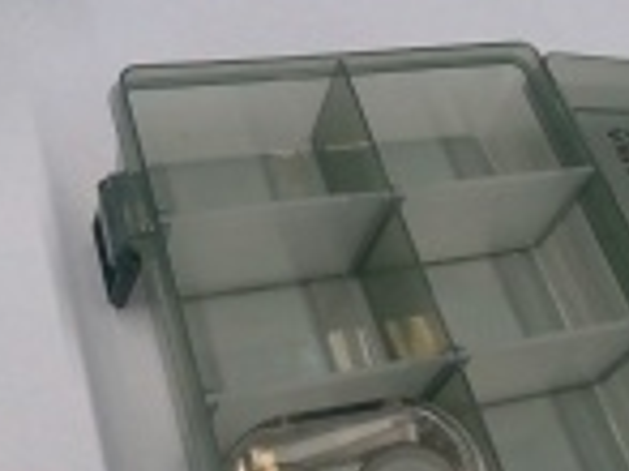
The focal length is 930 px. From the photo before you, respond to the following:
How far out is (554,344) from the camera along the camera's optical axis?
23.6 centimetres

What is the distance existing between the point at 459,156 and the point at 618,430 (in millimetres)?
103

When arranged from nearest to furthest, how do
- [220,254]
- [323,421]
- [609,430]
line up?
1. [323,421]
2. [220,254]
3. [609,430]

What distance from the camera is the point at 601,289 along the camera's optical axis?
0.293 metres

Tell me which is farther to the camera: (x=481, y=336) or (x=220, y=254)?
(x=481, y=336)

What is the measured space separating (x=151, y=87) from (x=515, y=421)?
137 millimetres

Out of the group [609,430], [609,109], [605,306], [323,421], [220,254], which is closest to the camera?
[323,421]

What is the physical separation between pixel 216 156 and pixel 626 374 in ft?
0.450

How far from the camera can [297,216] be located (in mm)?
242

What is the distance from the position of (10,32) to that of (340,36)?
112mm

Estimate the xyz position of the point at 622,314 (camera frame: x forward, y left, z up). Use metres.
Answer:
(0.287, -0.095, -0.025)

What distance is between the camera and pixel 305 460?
0.698 ft

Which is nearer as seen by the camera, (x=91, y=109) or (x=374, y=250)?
(x=374, y=250)

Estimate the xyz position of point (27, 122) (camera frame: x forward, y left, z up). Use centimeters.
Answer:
(28.4, 8.7, 3.4)

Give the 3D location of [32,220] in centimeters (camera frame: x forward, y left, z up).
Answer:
(26.6, 8.1, 0.4)

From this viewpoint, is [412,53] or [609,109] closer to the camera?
[412,53]

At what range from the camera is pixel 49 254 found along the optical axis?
0.261m

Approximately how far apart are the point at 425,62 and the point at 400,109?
0.018 metres

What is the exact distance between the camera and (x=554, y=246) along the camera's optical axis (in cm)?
29.5

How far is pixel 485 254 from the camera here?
0.294 meters

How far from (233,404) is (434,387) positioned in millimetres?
53

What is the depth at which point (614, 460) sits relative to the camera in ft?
0.861

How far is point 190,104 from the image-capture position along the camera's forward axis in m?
0.263
